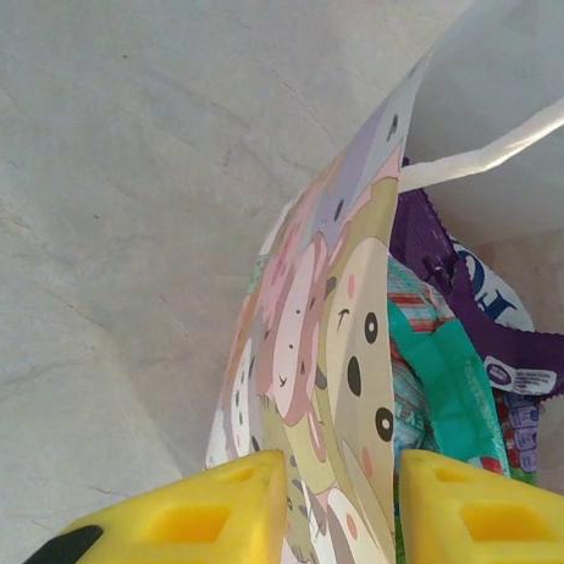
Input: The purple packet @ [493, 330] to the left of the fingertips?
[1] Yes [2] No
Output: [2]
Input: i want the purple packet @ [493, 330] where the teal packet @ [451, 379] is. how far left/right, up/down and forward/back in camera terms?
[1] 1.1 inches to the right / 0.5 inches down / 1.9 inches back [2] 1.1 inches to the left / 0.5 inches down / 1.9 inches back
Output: [2]
